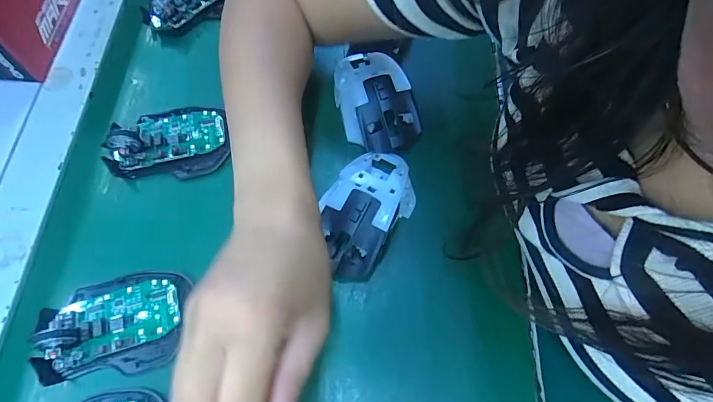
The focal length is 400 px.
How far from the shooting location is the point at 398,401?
0.297m

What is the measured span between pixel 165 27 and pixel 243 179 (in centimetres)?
28.2

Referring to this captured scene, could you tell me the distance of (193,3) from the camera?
430 millimetres

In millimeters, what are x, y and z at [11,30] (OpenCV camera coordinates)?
(-316, -156, 370)

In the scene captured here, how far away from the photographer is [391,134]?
1.148ft

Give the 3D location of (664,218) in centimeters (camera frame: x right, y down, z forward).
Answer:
(14.0, 0.8, 18.4)

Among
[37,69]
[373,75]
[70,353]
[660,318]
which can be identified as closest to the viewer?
[660,318]

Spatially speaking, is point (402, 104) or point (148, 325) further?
point (402, 104)

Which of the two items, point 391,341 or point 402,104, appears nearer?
point 391,341

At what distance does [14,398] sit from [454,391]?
324 millimetres

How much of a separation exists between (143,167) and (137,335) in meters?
0.145

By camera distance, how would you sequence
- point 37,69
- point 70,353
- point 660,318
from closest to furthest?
1. point 660,318
2. point 70,353
3. point 37,69

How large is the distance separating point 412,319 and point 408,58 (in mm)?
244

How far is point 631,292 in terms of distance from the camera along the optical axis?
20.3 cm

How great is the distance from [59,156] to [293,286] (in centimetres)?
31.2

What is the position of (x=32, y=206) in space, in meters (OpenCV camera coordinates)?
(-0.284, 0.005, 0.355)

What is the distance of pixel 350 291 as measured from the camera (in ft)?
1.063

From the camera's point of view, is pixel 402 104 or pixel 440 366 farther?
pixel 402 104

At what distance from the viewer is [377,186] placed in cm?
32.1

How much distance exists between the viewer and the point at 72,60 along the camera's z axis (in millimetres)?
419

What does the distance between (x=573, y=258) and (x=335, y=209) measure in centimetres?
16.5

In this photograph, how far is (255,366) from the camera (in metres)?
0.168

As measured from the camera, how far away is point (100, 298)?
315mm
